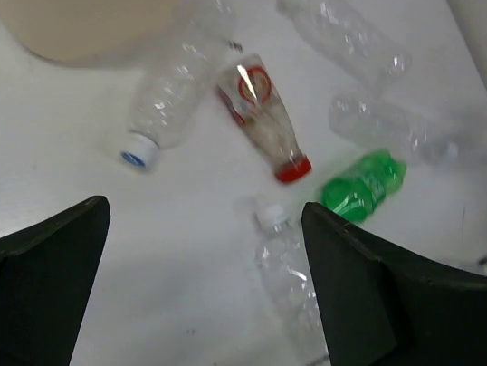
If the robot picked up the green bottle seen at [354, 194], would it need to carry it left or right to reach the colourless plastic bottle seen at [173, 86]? Left.
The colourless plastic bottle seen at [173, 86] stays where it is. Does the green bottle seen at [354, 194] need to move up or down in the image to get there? Up.
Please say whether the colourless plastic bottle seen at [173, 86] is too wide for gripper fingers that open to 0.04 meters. Yes.
